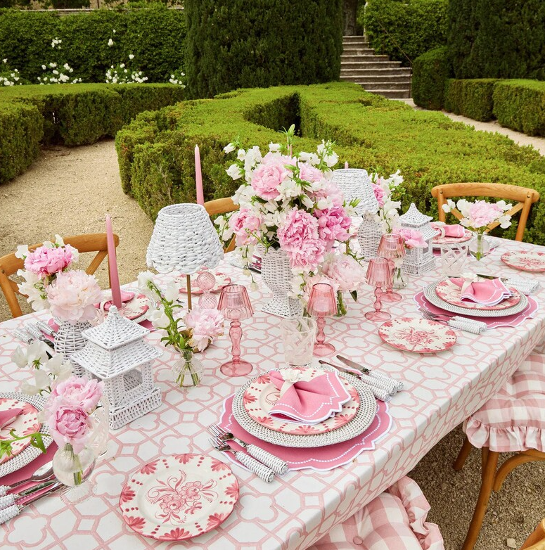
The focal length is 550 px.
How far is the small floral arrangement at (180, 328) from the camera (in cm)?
177.3
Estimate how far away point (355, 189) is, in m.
2.465
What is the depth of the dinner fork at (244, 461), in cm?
141.4
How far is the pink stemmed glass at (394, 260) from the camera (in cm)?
236.5
